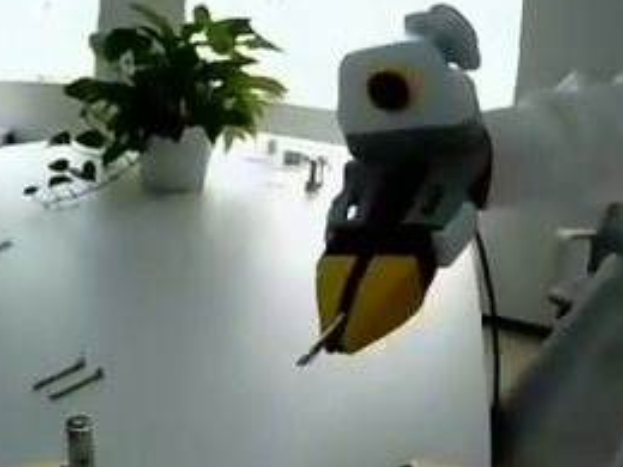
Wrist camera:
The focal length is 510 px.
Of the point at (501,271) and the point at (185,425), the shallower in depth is the point at (185,425).
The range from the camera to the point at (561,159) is 0.309 m.
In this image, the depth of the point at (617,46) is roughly 1.988 m.
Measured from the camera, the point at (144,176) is 0.928 m away.
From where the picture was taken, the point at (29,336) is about 0.379 m away.
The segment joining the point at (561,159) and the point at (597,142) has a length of 0.031 m.
